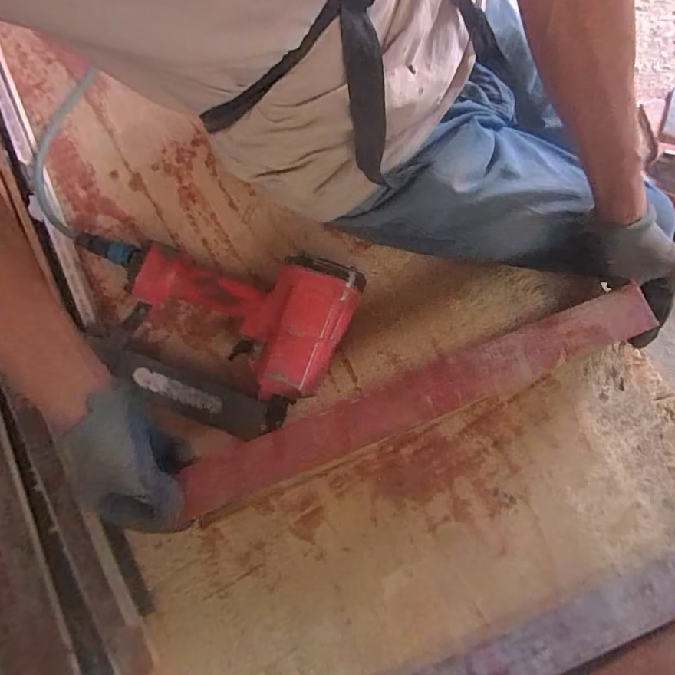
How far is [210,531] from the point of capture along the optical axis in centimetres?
54.3

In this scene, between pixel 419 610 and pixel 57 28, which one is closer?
pixel 57 28

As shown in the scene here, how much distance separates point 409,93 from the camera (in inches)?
15.67

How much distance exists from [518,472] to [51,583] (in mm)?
525

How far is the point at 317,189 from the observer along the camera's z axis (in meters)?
0.45

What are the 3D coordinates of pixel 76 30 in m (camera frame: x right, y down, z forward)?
(-0.144, -0.175, 0.263)

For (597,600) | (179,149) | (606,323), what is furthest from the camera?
(179,149)

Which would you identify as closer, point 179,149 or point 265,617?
point 265,617

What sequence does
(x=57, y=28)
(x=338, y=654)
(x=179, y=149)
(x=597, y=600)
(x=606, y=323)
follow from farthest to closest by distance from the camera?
(x=179, y=149), (x=338, y=654), (x=597, y=600), (x=606, y=323), (x=57, y=28)

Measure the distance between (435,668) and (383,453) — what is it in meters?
0.22

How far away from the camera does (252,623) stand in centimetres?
52.0

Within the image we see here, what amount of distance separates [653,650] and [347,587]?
0.32 m

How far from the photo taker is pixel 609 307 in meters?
0.40

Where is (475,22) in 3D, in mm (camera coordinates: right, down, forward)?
(145, -328, 423)

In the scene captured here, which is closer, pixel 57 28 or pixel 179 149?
pixel 57 28

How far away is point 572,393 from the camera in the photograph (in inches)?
19.75

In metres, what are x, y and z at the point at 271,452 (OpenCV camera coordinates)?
(-0.059, 0.111, 0.457)

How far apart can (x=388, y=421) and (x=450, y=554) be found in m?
0.19

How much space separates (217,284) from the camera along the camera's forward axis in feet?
1.77

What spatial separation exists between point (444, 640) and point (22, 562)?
1.514 ft

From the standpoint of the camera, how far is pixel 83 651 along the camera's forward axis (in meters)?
0.53

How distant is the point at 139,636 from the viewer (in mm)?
533

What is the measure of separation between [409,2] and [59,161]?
522 mm
